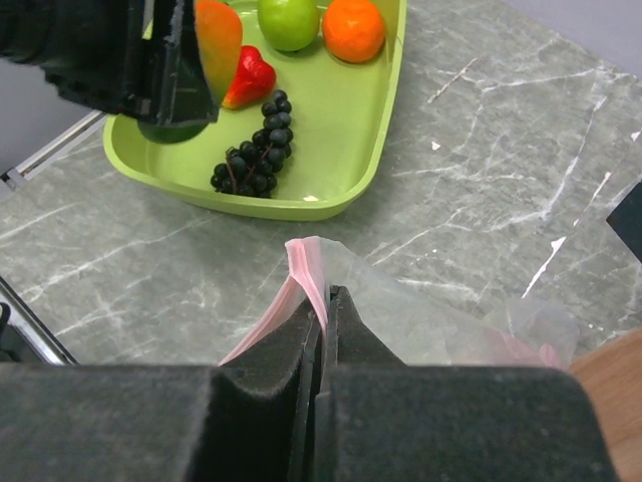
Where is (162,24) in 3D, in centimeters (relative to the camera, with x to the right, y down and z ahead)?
(-9.4, -12.8, 26.1)

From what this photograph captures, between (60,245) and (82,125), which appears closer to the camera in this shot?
(60,245)

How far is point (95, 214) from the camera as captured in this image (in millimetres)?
495

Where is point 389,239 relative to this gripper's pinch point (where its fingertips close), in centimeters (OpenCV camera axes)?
(7.2, -2.0, 32.1)

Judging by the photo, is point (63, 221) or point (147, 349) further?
point (63, 221)

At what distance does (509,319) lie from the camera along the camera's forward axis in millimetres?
427

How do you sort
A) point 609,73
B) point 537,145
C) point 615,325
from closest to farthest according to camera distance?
point 615,325, point 537,145, point 609,73

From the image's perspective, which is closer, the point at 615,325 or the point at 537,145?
the point at 615,325

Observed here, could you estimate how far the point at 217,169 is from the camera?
1.539 ft

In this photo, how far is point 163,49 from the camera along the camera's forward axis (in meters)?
0.260

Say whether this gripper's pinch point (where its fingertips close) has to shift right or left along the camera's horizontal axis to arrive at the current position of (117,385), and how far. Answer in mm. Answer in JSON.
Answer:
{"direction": "left", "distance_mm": 19}

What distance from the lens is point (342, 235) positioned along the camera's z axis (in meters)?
0.475

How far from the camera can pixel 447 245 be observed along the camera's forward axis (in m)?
0.465

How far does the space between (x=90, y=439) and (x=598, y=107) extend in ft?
2.134

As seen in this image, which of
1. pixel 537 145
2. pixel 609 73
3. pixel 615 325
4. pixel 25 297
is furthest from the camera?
pixel 609 73

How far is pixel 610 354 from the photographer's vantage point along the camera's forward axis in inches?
15.84

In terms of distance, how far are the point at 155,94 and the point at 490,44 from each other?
488 millimetres

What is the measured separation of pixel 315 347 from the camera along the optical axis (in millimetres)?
93

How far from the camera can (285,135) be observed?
47.6cm

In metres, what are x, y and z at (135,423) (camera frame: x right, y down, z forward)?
(-0.013, 0.013, 0.032)

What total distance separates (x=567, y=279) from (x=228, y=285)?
35.7 cm

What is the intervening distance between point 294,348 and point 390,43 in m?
0.528

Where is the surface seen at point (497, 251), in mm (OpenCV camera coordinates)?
(191, 11, 460)

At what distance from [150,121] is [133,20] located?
0.184 feet

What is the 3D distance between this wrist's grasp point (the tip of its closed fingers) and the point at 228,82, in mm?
261

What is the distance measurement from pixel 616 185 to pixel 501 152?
0.139 meters

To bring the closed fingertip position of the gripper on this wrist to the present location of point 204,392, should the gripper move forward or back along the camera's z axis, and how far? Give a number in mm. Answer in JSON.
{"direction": "back", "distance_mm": 116}
